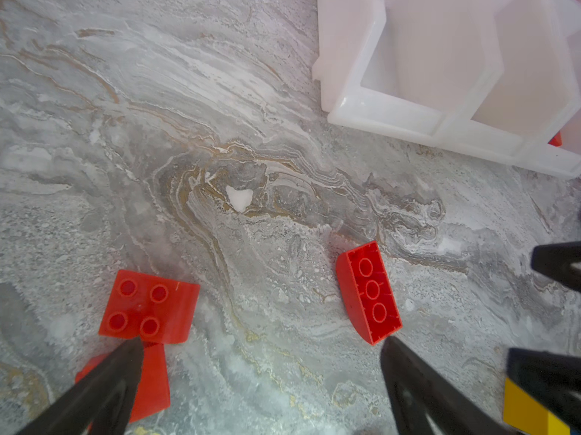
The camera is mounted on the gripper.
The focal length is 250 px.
After rotating the image a quarter turn to the right, would the small red square plastic brick at pixel <365, 286> sit below or above the yellow lego at pixel <526, 415>?
Answer: above
Mirror the photo across its vertical centre line. From the yellow lego at pixel <526, 415>, which way is the red lego at pixel <153, 387> now, left or right?
Answer: right
An arrow in the image starts at the small red square plastic brick at pixel <365, 286> and ends at the red lego at pixel <153, 387>. Ignoring vertical movement, which way does it point, right or left?
Answer: left
